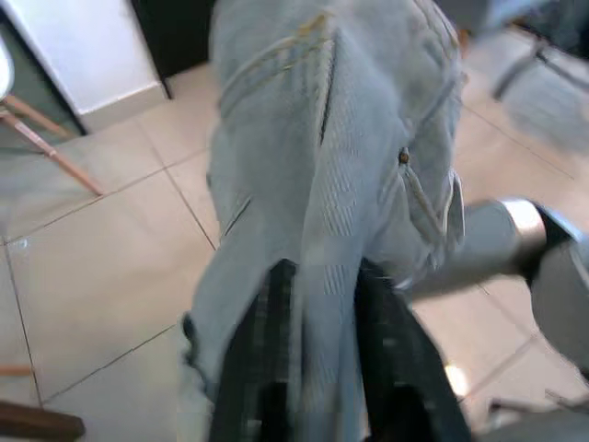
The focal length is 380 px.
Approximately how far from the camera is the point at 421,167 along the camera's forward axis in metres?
0.140

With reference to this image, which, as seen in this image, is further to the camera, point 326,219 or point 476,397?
point 476,397

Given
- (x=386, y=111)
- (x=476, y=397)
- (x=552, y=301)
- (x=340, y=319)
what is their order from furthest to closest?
1. (x=476, y=397)
2. (x=552, y=301)
3. (x=386, y=111)
4. (x=340, y=319)

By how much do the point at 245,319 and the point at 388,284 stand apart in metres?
0.032

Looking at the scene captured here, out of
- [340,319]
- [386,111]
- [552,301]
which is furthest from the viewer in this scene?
[552,301]

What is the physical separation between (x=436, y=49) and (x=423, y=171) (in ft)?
0.143

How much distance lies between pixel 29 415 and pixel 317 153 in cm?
99.1

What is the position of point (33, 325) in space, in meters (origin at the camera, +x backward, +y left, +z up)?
(-0.964, 0.693, -0.282)

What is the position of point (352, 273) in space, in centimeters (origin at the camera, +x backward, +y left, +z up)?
(-7.8, -1.2, -1.2)

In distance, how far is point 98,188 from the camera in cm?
122.9

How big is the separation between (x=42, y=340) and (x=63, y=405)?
0.586 feet

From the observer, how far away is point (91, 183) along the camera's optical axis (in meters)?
1.193

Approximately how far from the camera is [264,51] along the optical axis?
0.399 ft

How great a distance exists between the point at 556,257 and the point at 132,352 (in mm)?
950

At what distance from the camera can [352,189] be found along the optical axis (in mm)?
81

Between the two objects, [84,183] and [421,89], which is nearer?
[421,89]

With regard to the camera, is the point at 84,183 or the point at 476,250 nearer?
the point at 476,250

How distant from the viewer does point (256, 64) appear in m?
0.124

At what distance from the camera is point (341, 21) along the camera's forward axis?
0.103 meters

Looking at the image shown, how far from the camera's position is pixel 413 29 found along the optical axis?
123 mm

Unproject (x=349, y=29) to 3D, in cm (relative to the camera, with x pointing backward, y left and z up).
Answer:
(-10.3, -1.5, 5.3)

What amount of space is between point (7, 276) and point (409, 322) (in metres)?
1.279

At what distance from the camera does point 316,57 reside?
0.324ft
